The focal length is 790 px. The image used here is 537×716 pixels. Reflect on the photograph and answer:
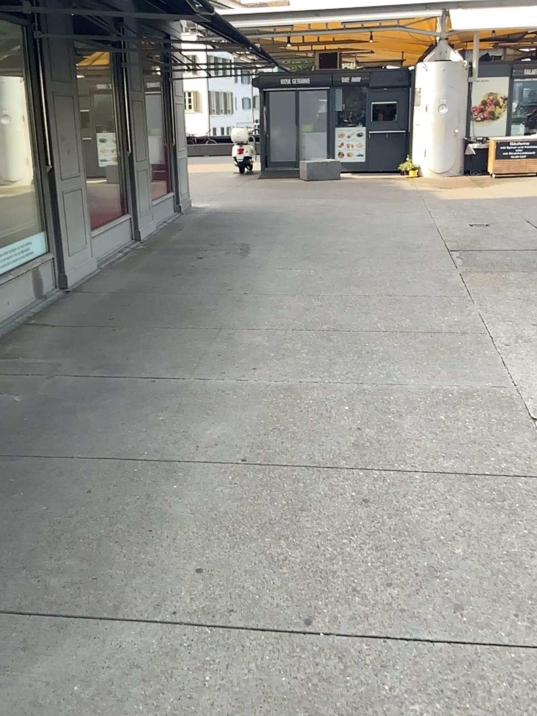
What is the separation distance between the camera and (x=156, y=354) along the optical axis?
196 inches

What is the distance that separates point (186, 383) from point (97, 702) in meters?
2.50

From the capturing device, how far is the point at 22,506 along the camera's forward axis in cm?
310

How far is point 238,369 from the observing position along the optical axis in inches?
184

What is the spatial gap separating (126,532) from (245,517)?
17.4 inches

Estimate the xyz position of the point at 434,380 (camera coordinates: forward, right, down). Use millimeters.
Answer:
(4455, 934, 125)

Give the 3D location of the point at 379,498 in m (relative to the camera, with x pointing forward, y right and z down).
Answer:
(3.13, 0.43, 0.55)

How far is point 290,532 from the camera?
2890 mm

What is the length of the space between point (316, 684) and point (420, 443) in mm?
1684

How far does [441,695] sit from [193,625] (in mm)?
739

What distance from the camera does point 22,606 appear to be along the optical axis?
2469 mm

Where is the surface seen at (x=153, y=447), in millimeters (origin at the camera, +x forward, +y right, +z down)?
(3635, -529, 407)

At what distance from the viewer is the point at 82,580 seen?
2.60 meters

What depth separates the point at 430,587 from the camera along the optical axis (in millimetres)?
2546

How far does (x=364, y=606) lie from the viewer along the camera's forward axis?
2456mm

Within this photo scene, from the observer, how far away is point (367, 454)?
3.53m
